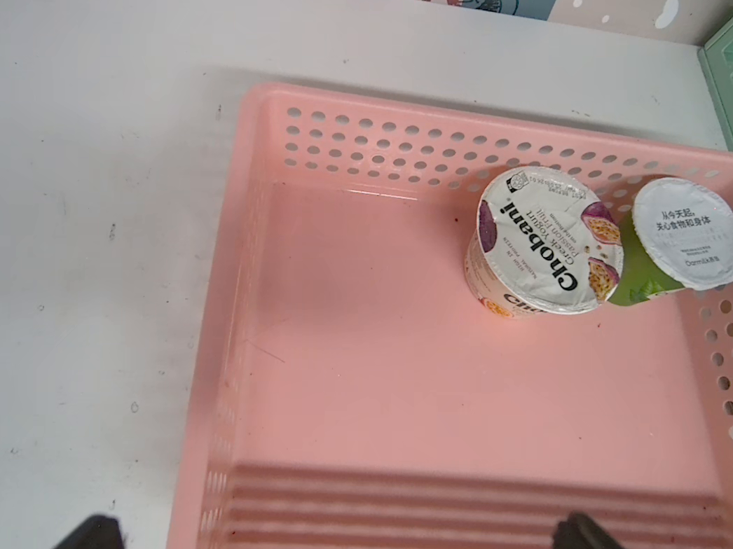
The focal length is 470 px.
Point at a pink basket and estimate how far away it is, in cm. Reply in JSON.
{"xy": [405, 427], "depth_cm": 29.2}
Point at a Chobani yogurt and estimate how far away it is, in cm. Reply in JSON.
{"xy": [545, 249], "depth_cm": 28.7}
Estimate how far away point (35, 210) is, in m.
0.314
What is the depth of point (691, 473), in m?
0.305
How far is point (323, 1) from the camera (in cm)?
42.3
